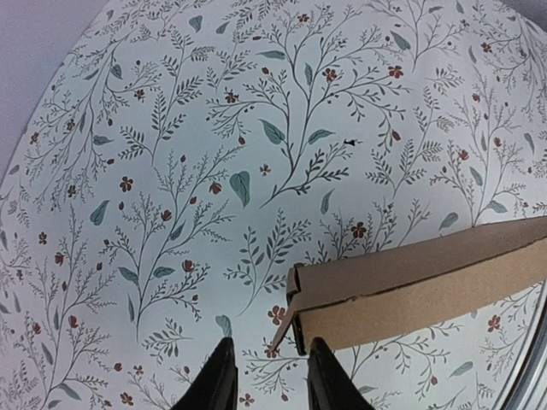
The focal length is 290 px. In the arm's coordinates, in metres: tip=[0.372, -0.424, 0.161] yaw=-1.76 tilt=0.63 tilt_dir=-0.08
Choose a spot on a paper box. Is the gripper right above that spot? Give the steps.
Paper box: at (386, 294)
Where the gripper would land: (285, 294)
Offset right in the picture: about 0.040 m
Offset up in the picture: about 0.020 m
Picture right, in the arm's axes = (cos(yaw), sin(yaw)) = (cos(-1.76), sin(-1.76)) = (-0.188, -0.982)
Picture up, in the arm's axes = (-sin(yaw), cos(yaw)) = (0.982, -0.188)
Move = offset right * picture right + offset up * picture up = 0.040 * (-0.188, -0.982) + 0.020 * (0.982, -0.188) = (0.012, -0.043) m
Goal = tip + move = (0.372, -0.424) + (0.012, -0.043) = (0.384, -0.467) m
Distance to move = sqrt(0.012^2 + (-0.043)^2) = 0.045 m
Lined up (within 0.02 m)? 0.045 >= 0.02, so no
